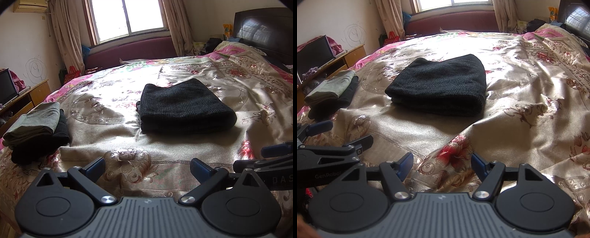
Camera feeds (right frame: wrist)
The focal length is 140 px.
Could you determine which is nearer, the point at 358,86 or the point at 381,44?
the point at 358,86

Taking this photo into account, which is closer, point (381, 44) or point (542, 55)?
point (542, 55)

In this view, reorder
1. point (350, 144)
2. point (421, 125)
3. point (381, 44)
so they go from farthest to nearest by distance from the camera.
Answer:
point (381, 44) > point (421, 125) > point (350, 144)

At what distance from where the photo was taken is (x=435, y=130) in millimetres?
232

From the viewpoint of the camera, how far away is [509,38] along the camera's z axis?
75.0 cm

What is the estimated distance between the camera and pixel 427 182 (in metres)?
0.140

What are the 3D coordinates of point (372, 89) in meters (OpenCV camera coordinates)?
(-0.235, -0.115, 0.407)

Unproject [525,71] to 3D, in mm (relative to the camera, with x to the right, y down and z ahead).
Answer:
(258, -162, 347)

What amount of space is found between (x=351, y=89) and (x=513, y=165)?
565 millimetres

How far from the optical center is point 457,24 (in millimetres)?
1782

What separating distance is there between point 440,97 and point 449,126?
5.7 centimetres

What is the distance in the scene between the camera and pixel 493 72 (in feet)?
1.215

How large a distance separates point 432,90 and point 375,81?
0.306 m

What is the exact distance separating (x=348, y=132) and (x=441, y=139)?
20.2 centimetres

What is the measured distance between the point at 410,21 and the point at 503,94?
2575mm

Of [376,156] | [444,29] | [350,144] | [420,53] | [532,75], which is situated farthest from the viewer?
[444,29]

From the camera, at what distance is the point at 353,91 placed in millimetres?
439

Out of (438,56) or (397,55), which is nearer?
(438,56)

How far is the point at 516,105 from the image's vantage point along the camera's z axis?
0.226 meters

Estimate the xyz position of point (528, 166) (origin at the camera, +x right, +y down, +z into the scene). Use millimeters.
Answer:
(56, 28, 72)

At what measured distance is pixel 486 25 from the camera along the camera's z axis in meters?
1.663

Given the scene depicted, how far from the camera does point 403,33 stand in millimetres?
2015

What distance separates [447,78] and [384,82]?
0.240 metres
